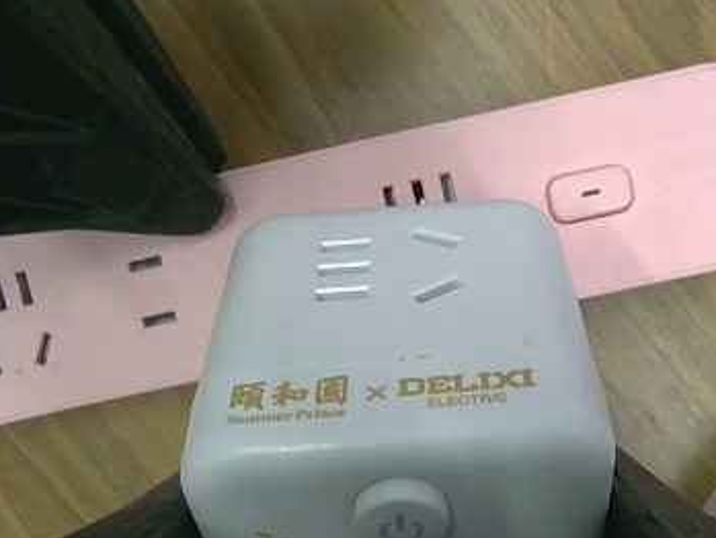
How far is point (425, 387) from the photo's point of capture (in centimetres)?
10.3

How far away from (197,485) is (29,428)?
0.452 ft

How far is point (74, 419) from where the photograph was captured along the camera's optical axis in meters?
0.22

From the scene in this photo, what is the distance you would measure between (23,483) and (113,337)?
64mm

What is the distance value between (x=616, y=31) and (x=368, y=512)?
0.14 metres

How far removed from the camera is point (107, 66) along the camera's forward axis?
138 mm

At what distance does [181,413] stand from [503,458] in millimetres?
135

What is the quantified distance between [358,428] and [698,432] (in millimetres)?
130

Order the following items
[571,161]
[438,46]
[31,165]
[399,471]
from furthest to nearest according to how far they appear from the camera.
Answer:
[438,46], [571,161], [31,165], [399,471]

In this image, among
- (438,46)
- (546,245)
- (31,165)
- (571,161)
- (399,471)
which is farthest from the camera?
(438,46)

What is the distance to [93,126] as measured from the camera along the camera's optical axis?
0.15m

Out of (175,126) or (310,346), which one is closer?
(310,346)

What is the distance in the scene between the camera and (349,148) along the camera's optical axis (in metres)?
0.18

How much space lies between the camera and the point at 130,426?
8.54 inches

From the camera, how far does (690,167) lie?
0.17 m

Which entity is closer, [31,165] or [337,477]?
[337,477]

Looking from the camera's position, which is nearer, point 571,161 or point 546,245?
point 546,245

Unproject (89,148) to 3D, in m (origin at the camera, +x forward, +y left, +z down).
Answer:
(0.150, 0.047, -0.021)

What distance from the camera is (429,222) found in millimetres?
132

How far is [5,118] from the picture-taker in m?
0.14

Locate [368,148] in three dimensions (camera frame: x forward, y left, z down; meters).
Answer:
(0.179, -0.003, -0.025)

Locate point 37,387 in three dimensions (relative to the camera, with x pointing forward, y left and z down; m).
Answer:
(0.191, 0.072, 0.027)
